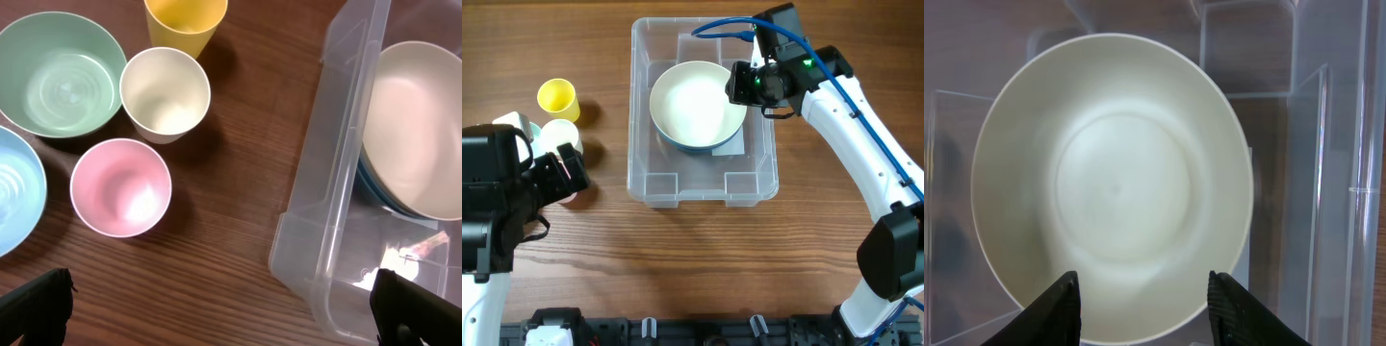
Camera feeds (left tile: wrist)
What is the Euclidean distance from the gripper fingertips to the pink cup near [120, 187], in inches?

About 9.7 inches.

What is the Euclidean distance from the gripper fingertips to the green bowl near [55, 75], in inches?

About 12.4 inches.

